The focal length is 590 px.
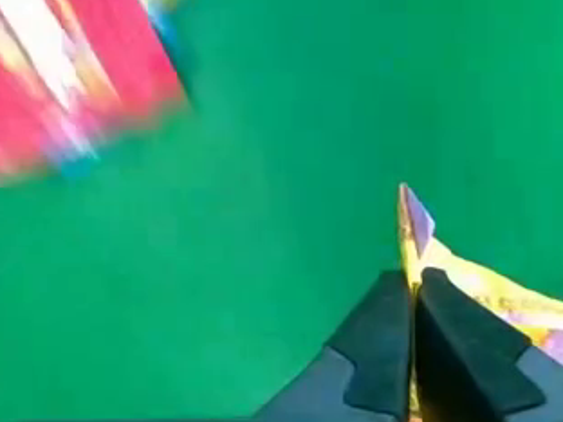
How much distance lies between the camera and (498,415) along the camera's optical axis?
5.8 cm

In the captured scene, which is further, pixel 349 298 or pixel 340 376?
pixel 349 298

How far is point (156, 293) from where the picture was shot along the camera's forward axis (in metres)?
0.213

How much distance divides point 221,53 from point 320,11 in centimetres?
3.9

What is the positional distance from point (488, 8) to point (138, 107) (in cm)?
13.1

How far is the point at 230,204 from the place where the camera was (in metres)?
0.211

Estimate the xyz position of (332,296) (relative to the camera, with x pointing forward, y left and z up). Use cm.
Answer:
(20.5, -1.8, -3.0)

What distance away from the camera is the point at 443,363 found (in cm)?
7.7

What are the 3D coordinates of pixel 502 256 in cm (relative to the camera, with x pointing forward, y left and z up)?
(19.9, -7.8, -1.6)

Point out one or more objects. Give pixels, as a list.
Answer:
- yellow packet (500, 307)

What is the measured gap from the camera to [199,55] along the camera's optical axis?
0.707 feet

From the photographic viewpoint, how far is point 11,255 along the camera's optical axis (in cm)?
22.0

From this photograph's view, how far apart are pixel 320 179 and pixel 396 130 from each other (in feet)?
0.106

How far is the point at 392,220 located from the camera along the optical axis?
204 millimetres

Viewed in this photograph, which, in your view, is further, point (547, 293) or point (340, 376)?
point (547, 293)

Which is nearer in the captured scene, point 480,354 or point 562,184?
point 480,354

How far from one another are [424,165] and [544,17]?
7.1cm

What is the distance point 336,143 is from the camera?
208 mm
